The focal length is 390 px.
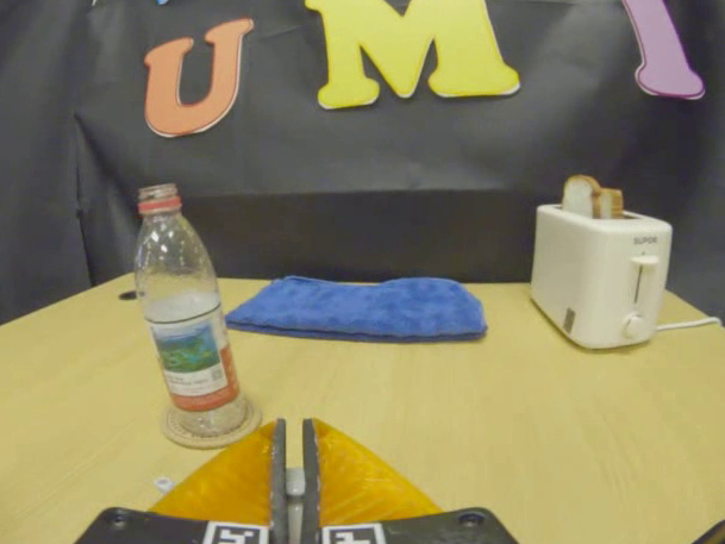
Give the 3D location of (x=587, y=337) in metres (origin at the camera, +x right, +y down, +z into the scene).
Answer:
(0.274, 0.084, 0.411)

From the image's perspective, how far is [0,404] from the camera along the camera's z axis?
0.28 m

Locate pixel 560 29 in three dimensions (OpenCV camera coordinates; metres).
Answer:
(0.357, -0.450, 0.475)

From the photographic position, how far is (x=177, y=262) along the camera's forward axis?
23.9 cm

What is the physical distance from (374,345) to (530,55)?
576 millimetres

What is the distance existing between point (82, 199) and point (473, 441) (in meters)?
1.12

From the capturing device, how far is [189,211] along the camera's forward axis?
0.83 metres

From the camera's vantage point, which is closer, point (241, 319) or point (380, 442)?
point (380, 442)

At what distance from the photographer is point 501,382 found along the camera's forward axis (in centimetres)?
37.2

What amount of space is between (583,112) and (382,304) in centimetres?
48.3

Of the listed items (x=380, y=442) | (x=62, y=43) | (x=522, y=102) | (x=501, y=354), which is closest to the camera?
(x=380, y=442)

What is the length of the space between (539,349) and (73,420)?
52.4cm

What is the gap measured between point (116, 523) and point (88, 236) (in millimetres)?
1132

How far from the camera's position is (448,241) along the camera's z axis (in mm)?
686

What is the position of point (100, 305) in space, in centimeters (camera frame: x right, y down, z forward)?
(-52.9, 7.6, 67.0)

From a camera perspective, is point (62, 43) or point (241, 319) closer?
point (241, 319)

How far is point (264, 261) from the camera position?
824mm

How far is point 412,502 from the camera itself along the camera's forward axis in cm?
8.6

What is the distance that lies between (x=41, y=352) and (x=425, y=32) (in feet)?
2.88

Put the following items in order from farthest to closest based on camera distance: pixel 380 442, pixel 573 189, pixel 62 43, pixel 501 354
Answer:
pixel 62 43 > pixel 573 189 > pixel 501 354 > pixel 380 442

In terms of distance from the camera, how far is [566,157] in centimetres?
56.0

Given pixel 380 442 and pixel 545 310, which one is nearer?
pixel 380 442

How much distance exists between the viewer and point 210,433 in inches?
11.15
